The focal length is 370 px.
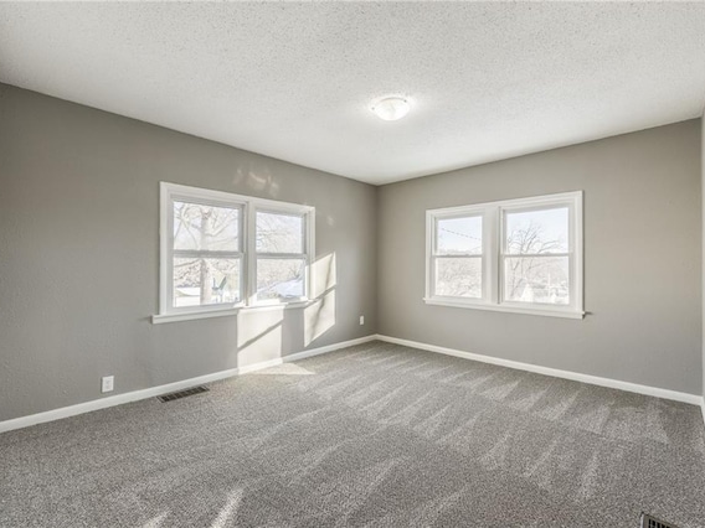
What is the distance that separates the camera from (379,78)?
262 centimetres

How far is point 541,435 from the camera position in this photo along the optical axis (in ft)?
8.97

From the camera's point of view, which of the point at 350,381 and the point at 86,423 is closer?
the point at 86,423

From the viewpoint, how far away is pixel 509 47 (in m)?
2.26

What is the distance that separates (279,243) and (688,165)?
13.5 ft

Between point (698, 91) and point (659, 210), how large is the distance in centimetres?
109

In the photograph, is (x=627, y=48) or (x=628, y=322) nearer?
(x=627, y=48)

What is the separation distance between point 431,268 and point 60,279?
4.17m

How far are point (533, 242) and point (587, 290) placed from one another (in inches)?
30.4

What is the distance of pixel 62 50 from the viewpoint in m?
2.28

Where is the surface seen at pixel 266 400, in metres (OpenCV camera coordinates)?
(-0.78, 1.24, 3.36)

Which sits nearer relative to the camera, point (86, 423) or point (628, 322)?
point (86, 423)

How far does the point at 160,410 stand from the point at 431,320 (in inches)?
137

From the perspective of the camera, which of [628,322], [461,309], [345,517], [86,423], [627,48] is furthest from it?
[461,309]

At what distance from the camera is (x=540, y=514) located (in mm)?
1887

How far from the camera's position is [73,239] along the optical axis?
9.76 feet

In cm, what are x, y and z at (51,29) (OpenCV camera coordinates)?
(-170, -133, 208)

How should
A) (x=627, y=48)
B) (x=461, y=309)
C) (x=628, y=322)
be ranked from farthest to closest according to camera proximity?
(x=461, y=309), (x=628, y=322), (x=627, y=48)

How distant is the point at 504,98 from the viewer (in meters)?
2.92

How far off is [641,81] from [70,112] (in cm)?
431

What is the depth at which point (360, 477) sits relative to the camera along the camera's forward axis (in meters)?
2.18

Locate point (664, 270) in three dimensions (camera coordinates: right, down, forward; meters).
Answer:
(2.88, 0.06, 3.50)

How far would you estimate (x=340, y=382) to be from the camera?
3863mm
